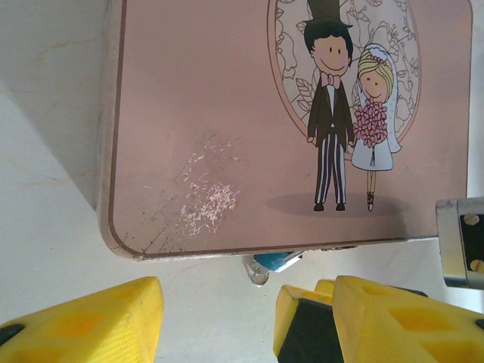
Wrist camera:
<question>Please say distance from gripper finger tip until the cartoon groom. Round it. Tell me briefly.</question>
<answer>approx 13 centimetres</answer>
